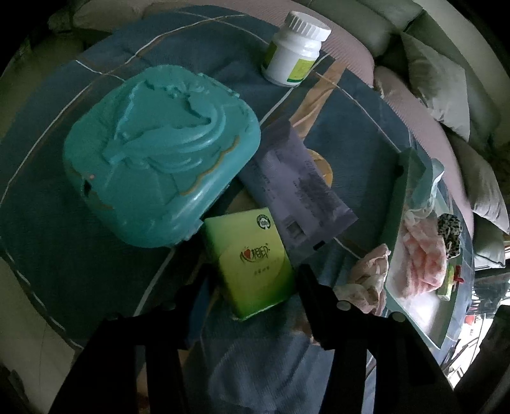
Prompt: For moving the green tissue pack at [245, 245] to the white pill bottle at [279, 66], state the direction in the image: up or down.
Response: up

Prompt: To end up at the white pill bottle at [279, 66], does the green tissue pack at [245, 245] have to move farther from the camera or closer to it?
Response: farther

